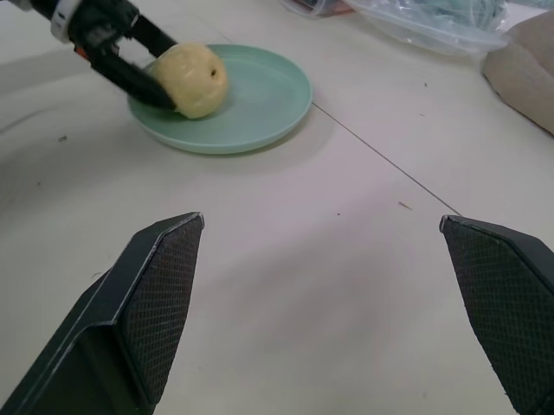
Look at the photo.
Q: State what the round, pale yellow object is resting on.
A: The pale green plate
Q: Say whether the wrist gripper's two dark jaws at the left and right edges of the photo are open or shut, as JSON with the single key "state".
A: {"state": "open"}
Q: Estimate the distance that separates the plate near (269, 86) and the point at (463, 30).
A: Around 29.0 centimetres, point to point.
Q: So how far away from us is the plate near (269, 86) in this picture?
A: The depth is 40.1 centimetres.
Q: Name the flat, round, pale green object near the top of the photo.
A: A plate
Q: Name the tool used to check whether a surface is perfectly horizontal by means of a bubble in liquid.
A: A spirit level
